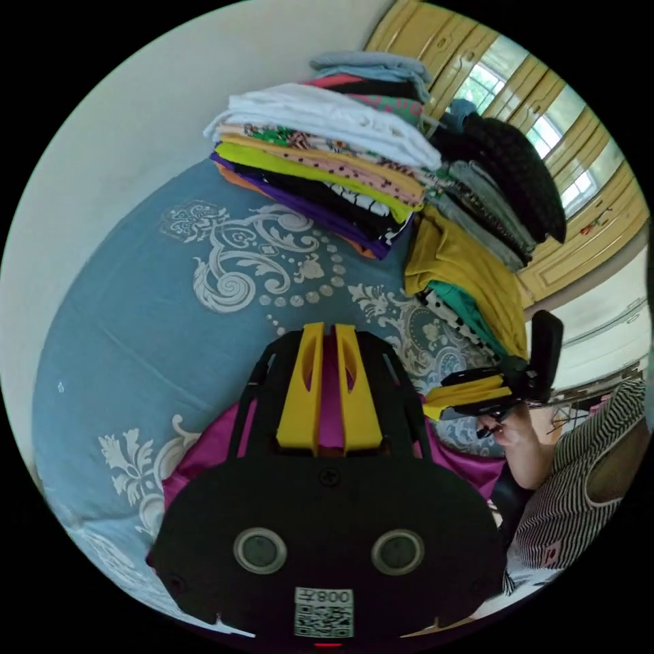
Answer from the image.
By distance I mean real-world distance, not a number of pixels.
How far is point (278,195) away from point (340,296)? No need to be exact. 297 mm
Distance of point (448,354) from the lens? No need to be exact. 454 mm
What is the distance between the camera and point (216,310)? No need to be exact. 333 mm
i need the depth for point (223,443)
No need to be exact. 258 mm
